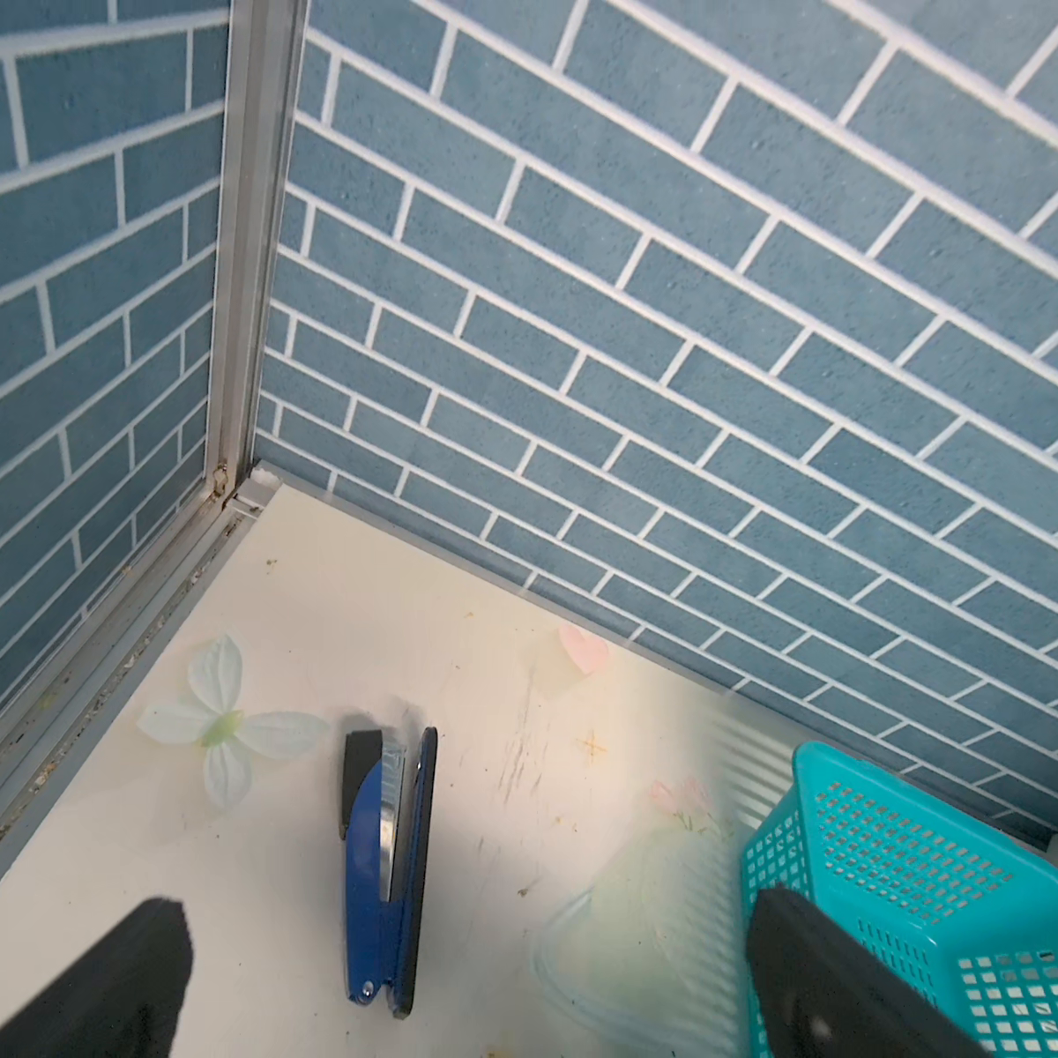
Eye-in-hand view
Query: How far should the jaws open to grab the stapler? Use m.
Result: I'd put it at 0.047 m.
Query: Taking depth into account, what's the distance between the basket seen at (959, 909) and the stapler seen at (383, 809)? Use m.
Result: 0.475 m or so.
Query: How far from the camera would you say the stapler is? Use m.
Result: It's 0.377 m away.
